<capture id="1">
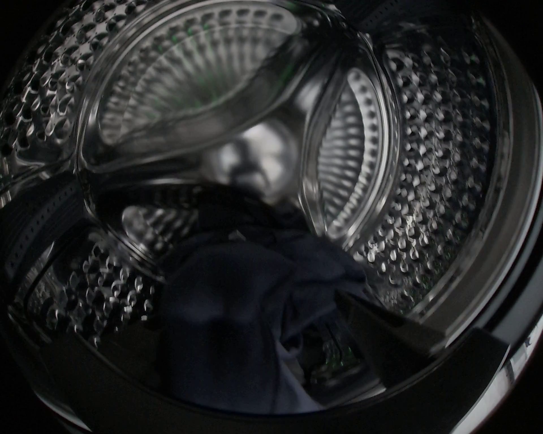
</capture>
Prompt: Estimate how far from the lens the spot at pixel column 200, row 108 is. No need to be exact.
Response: Somewhere near 11 cm.

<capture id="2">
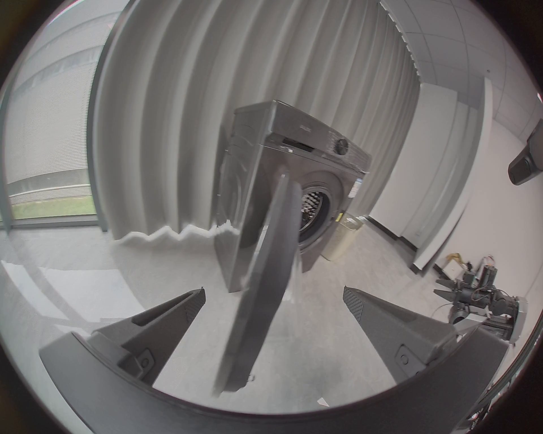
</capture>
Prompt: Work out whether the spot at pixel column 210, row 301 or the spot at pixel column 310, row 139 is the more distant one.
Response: The spot at pixel column 210, row 301 is farther.

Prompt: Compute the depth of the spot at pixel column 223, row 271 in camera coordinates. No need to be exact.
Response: About 73 cm from the camera.

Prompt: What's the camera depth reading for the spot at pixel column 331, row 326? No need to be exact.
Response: That's 66 cm.

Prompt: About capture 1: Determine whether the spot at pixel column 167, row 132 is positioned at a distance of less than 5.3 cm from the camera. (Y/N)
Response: N.

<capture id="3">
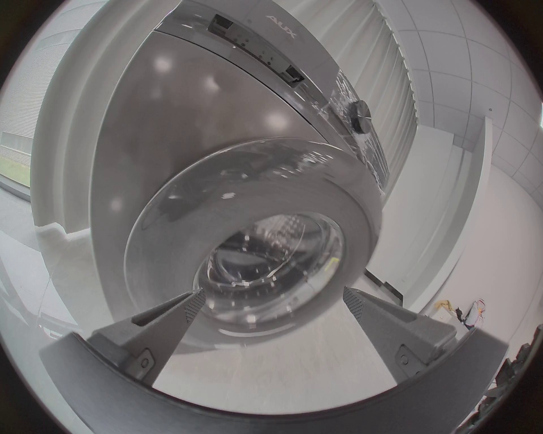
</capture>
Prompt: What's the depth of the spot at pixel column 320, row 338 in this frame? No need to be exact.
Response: The spot at pixel column 320, row 338 sits about 65 cm away.

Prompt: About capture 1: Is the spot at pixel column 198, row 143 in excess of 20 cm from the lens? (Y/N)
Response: N.

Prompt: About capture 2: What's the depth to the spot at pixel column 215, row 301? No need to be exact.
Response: Estimated at 64 cm.

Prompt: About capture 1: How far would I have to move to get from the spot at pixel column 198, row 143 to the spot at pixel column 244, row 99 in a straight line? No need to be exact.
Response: 6 cm or so.

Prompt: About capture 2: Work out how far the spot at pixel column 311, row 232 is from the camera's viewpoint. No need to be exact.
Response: Its depth is about 75 cm.

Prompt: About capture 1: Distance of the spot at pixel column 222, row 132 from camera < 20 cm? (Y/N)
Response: Y.

